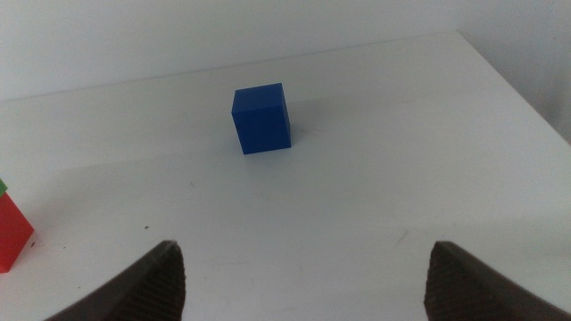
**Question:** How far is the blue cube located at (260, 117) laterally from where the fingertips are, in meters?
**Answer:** left: 0.032 m

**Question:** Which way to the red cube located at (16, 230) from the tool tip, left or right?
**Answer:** left

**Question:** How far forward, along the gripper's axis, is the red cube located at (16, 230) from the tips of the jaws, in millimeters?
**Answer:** 210 mm

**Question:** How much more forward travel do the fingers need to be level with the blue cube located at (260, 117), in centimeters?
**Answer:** 28.7 cm

